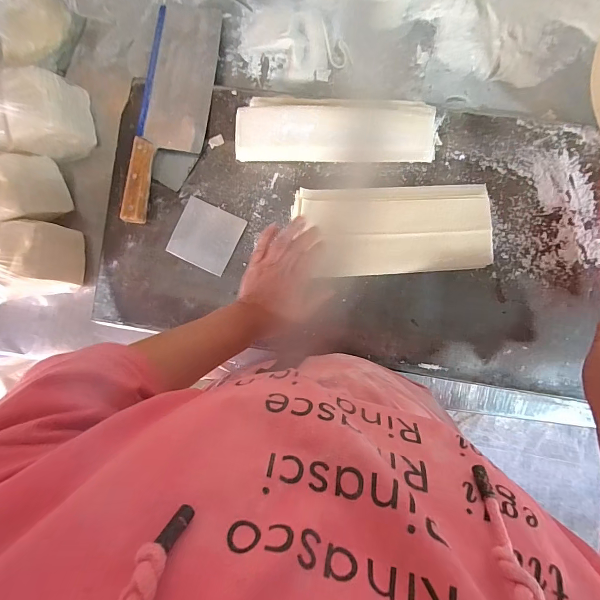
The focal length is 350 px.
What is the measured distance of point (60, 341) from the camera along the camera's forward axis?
0.528m

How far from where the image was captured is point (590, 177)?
1.519 ft

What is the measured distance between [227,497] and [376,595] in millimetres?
75

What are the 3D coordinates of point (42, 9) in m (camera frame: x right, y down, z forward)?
(-0.368, -0.415, 0.499)

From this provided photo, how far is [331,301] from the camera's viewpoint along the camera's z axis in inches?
18.90

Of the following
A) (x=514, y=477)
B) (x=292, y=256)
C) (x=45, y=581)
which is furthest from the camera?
(x=514, y=477)

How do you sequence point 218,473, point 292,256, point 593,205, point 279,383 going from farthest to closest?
point 593,205
point 292,256
point 279,383
point 218,473

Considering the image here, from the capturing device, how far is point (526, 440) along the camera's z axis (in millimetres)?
1362

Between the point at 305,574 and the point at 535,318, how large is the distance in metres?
0.464

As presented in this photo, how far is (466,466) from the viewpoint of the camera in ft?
0.683

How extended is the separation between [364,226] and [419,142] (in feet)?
0.402

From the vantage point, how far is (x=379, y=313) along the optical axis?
18.88 inches

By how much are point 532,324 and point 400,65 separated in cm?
40.7

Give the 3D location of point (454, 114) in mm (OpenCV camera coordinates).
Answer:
(209, -251, 472)

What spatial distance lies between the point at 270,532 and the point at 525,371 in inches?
18.05

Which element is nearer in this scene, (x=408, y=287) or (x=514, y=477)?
(x=408, y=287)

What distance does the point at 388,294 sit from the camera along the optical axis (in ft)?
1.566

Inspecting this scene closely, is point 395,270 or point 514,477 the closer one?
point 395,270

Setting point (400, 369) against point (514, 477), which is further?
point (514, 477)

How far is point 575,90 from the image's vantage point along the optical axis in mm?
478

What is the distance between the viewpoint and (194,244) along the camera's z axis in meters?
0.493

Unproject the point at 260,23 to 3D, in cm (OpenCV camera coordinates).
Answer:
(-5.8, -40.4, 51.1)

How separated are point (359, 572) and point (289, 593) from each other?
0.033m
